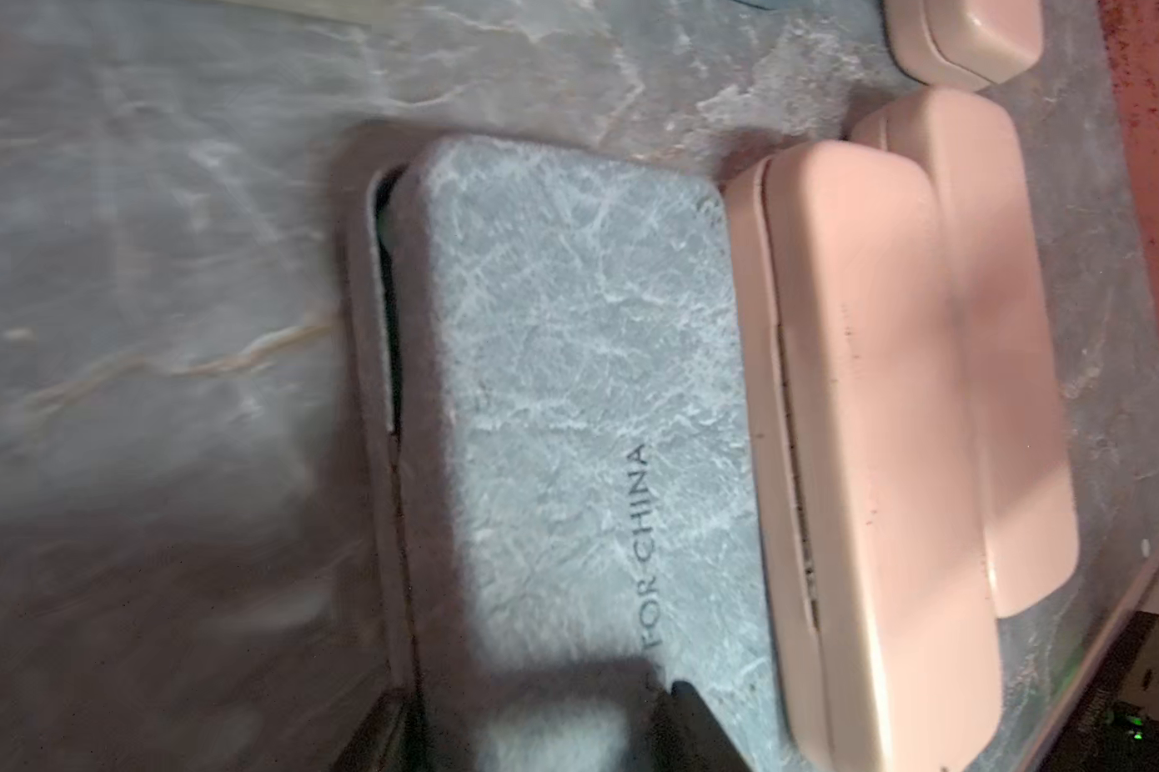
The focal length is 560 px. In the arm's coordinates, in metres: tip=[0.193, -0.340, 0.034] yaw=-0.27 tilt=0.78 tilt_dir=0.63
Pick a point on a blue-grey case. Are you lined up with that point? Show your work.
Blue-grey case: at (568, 375)
Spot straight below the gripper: (537, 713)
Offset right in the picture ≈ 0.000 m
Offset up in the picture ≈ 0.053 m
Picture right, in the arm's axes = (cos(yaw), sin(yaw)) = (cos(-0.27), sin(-0.27)) = (0.964, -0.267)
Picture up, in the arm's axes = (-sin(yaw), cos(yaw)) = (0.267, 0.964)
Move = offset right · picture right + offset up · picture up = 0.000 · (0.964, -0.267) + 0.053 · (0.267, 0.964) = (0.014, 0.051) m
Target = tip + move = (0.193, -0.340) + (0.014, 0.051) = (0.207, -0.289) m
Distance to move = √(0.014² + 0.051²) = 0.053 m
Lined up (within 0.02 m)? 0.053 ≥ 0.02, so no
